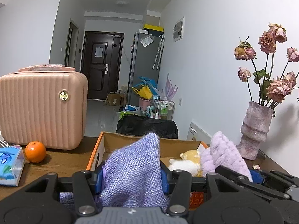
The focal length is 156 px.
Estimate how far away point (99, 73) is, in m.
4.404
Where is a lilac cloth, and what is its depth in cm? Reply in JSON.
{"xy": [225, 153], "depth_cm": 18.1}
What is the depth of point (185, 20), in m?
1.652
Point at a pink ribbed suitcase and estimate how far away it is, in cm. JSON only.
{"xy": [40, 107], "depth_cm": 37.8}
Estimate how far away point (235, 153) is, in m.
0.175
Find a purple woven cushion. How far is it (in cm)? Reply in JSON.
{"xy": [133, 170], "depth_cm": 11.6}
